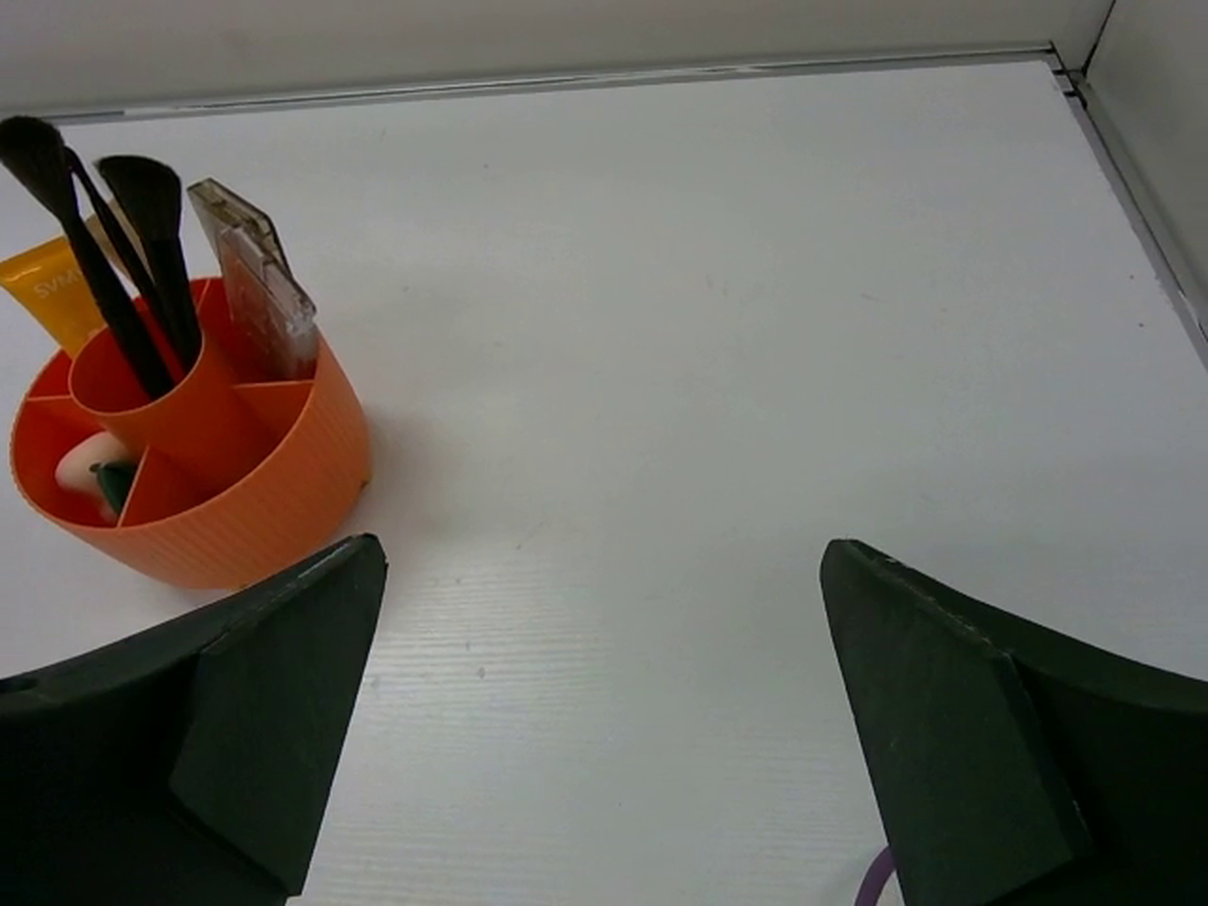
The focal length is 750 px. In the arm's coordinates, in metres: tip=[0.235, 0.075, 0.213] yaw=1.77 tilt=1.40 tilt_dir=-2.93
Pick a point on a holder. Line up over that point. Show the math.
Holder: at (229, 495)
Spot straight below the gripper: (643, 748)
Error right in the picture ~ -0.171 m
Error up in the picture ~ 0.088 m
Picture right, in the arm's axes = (cos(yaw), sin(yaw)) = (cos(1.77), sin(1.77)) = (-0.198, 0.980)
Picture up, in the arm's axes = (-sin(yaw), cos(yaw)) = (-0.980, -0.198)
Move = error right * picture right + error up * picture up = -0.171 * (-0.198, 0.980) + 0.088 * (-0.980, -0.198) = (-0.052, -0.185) m
New position = tip + move = (0.235, 0.075) + (-0.052, -0.185) = (0.183, -0.110) m
Length of the move = sqrt((-0.052)**2 + (-0.185)**2) = 0.192 m
Lined up before moving (within 0.02 m)? 0.192 >= 0.02, so no
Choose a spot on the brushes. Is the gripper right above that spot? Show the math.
Brushes: at (119, 248)
Spot straight below the gripper: (643, 748)
Error right in the picture ~ -0.216 m
Error up in the picture ~ 0.181 m
Picture right, in the arm's axes = (cos(yaw), sin(yaw)) = (cos(1.77), sin(1.77)) = (-0.198, 0.980)
Picture up, in the arm's axes = (-sin(yaw), cos(yaw)) = (-0.980, -0.198)
Move = error right * picture right + error up * picture up = -0.216 * (-0.198, 0.980) + 0.181 * (-0.980, -0.198) = (-0.135, -0.248) m
New position = tip + move = (0.235, 0.075) + (-0.135, -0.248) = (0.100, -0.173) m
Length of the move = sqrt((-0.135)**2 + (-0.248)**2) = 0.282 m
Lined up (within 0.02 m)? 0.282 >= 0.02, so no
